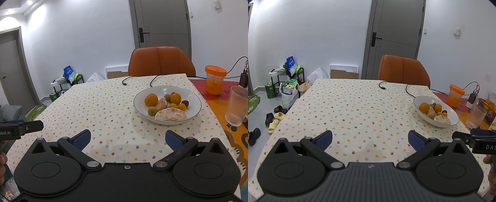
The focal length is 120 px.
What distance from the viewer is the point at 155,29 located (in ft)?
4.74

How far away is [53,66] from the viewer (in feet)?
6.54

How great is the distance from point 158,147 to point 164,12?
1824 mm

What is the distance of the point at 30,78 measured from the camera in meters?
2.02

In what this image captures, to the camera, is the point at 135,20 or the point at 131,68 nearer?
the point at 131,68

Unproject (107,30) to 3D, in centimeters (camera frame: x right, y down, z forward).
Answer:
(-27.2, -108.6, 156.9)

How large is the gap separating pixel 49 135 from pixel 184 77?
2.164ft

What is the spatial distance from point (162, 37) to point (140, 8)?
0.57m

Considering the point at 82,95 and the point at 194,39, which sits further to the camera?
the point at 194,39

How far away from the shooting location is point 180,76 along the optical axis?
57.5 cm

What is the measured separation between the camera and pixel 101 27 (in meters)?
1.55

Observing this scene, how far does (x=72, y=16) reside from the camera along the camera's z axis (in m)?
1.47

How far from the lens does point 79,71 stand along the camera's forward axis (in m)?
1.98

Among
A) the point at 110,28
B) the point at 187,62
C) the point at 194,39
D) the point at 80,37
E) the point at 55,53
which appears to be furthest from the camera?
the point at 55,53

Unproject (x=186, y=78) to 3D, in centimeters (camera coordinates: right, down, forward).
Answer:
(32.9, -12.0, 54.6)

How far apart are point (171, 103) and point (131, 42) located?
154.3 cm

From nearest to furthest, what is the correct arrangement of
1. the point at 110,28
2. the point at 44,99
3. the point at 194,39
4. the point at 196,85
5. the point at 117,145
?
the point at 117,145 → the point at 196,85 → the point at 194,39 → the point at 110,28 → the point at 44,99

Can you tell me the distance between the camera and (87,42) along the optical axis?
1.70 metres

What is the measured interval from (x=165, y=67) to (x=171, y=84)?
0.967ft

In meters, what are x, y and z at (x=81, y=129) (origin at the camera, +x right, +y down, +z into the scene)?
(-0.126, 0.084, 0.324)

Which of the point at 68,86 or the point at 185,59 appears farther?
the point at 68,86

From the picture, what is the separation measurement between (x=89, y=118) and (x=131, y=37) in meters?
1.59

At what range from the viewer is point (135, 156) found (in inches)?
8.88
